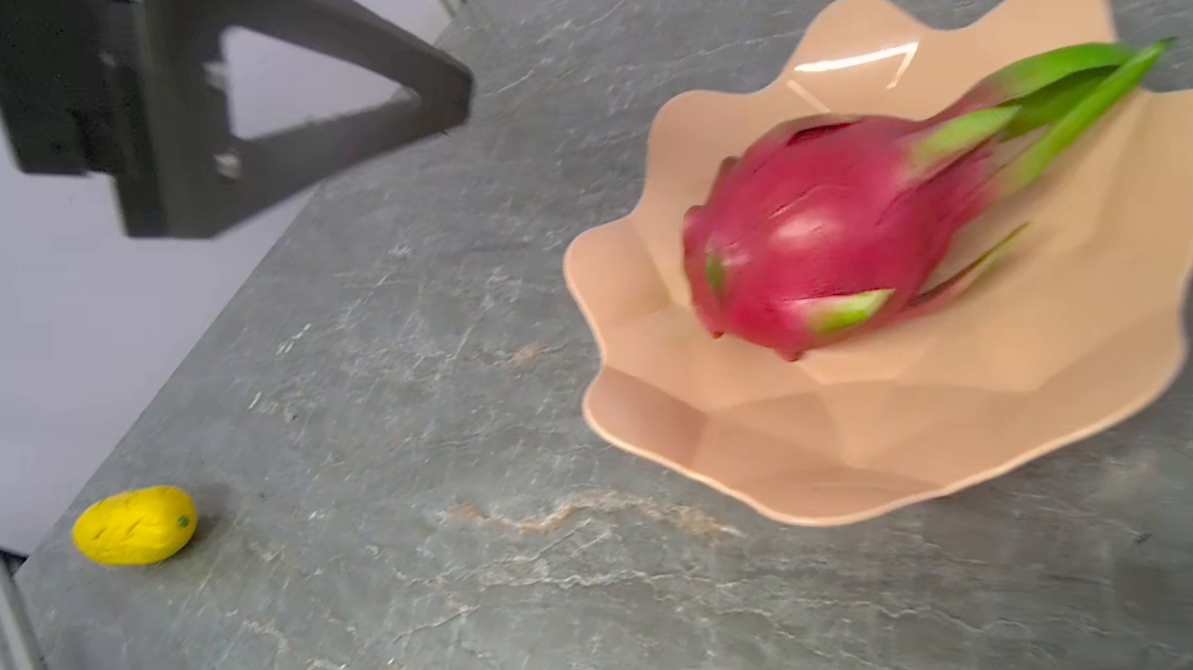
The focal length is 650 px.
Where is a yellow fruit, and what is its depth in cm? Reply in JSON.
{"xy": [139, 525], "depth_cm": 43.0}
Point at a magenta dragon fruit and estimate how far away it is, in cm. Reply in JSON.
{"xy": [820, 233], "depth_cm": 24.5}
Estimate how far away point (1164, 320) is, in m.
0.197
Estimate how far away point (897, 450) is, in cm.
24.1
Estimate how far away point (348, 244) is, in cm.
58.2
